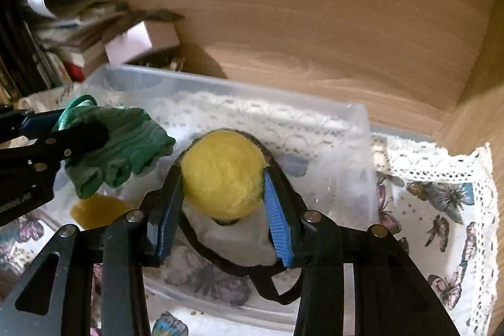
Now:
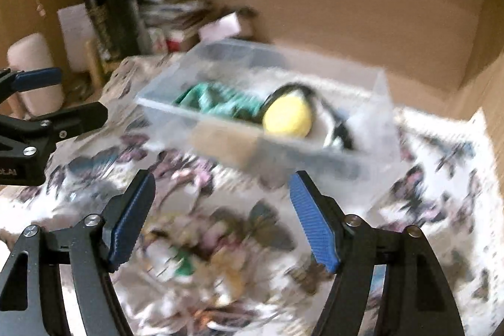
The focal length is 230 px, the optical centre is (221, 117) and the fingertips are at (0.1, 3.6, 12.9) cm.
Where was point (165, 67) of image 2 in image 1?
[65, 103]
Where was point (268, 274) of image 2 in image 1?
out of view
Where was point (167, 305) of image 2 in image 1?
out of view
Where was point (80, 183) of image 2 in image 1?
out of view
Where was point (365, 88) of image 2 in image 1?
[335, 116]
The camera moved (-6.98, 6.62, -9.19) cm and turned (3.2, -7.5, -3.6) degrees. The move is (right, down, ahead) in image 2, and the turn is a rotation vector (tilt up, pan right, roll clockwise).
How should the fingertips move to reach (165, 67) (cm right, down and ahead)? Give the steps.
Same point in image 1: (65, 103)
Lens distortion: too large to triangulate
Depth by eye: about 35.4 cm
Right of the camera: about -9.0 cm
Down from the camera: about -8.1 cm
From the fingertips = (right, down, depth) - fingertips = (-9.0, -8.1, 35.4) - (0.1, 3.6, 12.9) = (-9.1, -11.7, 22.5) cm
Between the fingers? no
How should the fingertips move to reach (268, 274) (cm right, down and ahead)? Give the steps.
Same point in image 1: out of view, so can't triangulate
Depth by eye: about 14.9 cm
Right of the camera: about 3.7 cm
Down from the camera: about 12.5 cm
From the fingertips = (right, down, depth) - fingertips = (3.7, 12.5, 14.9) - (0.1, 3.6, 12.9) = (3.6, 8.9, 2.0) cm
Between the fingers? no
